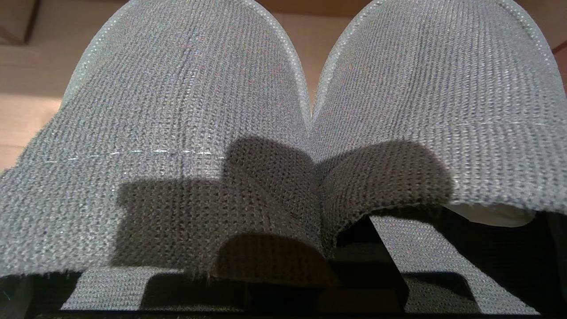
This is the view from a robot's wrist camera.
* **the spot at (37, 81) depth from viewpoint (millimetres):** 661
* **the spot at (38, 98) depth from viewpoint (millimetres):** 654
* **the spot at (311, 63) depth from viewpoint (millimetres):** 672
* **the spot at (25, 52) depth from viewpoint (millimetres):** 673
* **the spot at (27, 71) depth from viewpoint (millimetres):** 665
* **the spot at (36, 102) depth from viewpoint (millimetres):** 652
